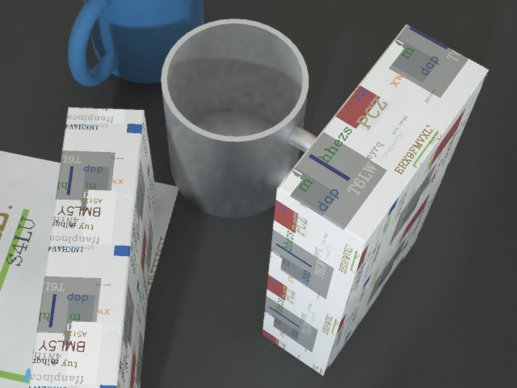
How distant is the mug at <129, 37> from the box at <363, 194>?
9.3 in
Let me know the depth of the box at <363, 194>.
14.1 in
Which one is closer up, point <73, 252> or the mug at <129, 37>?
point <73, 252>
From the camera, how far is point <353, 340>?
20.2 in
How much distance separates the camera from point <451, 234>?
21.4 in
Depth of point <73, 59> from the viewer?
20.4 in
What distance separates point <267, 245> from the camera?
21.2 in
